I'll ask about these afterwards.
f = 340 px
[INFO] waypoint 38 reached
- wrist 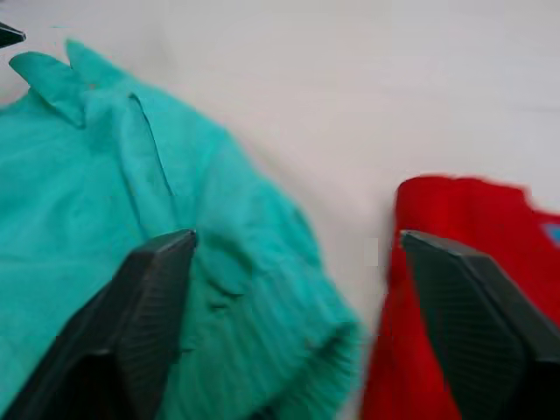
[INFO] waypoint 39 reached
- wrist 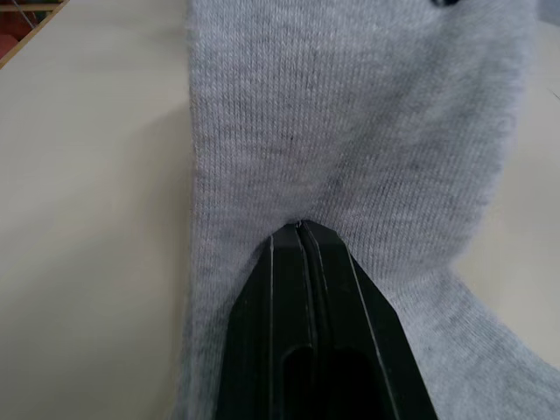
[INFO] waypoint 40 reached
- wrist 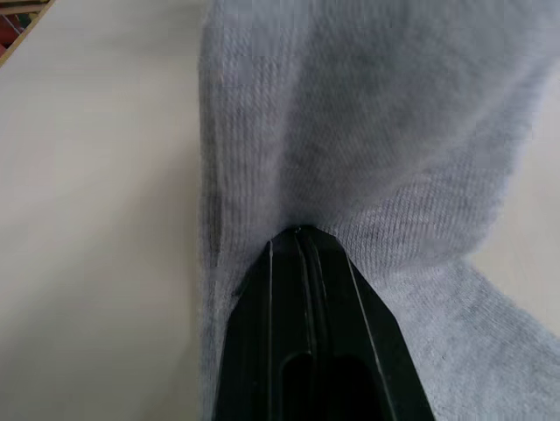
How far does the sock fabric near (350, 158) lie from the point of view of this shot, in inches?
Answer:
The camera sees the sock fabric near (350, 158) at a depth of 2.9 inches.
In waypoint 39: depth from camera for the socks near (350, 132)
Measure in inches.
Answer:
The distance from the camera to the socks near (350, 132) is 3.0 inches.
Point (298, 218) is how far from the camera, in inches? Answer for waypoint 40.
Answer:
The range from the camera to point (298, 218) is 3.3 inches.
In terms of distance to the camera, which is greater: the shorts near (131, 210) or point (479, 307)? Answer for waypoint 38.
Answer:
Given the shorts near (131, 210) and point (479, 307), the farther one from the lens is the shorts near (131, 210).
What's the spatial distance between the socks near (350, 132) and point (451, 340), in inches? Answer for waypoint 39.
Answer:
The segment joining the socks near (350, 132) and point (451, 340) has a length of 2.3 inches.
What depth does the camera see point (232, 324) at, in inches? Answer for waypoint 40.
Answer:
Seen from the camera, point (232, 324) lies at a depth of 2.5 inches.
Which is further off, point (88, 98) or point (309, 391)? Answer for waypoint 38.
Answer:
When point (88, 98) and point (309, 391) are compared by camera distance, the farther is point (88, 98).
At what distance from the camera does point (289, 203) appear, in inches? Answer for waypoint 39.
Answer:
The range from the camera to point (289, 203) is 3.4 inches.
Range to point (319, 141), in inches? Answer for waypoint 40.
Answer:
In camera coordinates, point (319, 141) has a depth of 2.8 inches.
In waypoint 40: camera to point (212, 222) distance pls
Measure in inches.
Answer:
The picture puts point (212, 222) at a depth of 3.1 inches.
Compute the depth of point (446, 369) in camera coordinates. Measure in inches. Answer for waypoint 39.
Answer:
The camera sees point (446, 369) at a depth of 3.3 inches.
